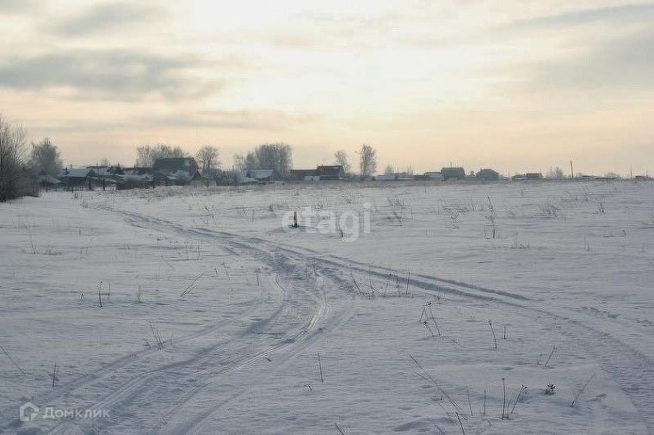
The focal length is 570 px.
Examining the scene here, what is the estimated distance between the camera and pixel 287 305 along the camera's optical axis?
818 centimetres

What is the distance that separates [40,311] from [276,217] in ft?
53.6

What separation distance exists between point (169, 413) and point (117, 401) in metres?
0.51

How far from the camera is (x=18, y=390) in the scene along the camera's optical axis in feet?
15.4

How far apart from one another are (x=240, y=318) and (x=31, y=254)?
753cm

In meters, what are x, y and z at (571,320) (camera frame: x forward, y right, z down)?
(6.79, 2.92, 1.23)

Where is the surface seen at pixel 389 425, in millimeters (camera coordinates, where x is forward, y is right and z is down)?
(4141, 454, 1512)

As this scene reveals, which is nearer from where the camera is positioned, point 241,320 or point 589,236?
point 241,320

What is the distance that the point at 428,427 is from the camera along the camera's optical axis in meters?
4.07

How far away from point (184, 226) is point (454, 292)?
1488 cm

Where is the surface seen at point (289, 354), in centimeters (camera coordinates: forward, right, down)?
(582, -38, 140)

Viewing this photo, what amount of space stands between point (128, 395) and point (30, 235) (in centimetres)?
1386

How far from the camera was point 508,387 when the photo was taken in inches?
190

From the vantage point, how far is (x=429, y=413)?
4309 millimetres

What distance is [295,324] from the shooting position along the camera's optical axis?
279 inches

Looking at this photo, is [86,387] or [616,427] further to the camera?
[86,387]

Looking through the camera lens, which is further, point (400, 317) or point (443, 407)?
point (400, 317)

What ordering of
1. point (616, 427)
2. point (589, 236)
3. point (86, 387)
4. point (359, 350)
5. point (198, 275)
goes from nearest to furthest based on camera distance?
point (616, 427) → point (86, 387) → point (359, 350) → point (198, 275) → point (589, 236)

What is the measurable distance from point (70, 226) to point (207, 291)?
13245mm

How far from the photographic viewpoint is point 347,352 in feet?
19.3

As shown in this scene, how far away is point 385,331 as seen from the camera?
6.74 m

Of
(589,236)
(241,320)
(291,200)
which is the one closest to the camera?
(241,320)

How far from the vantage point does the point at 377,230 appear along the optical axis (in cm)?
1739
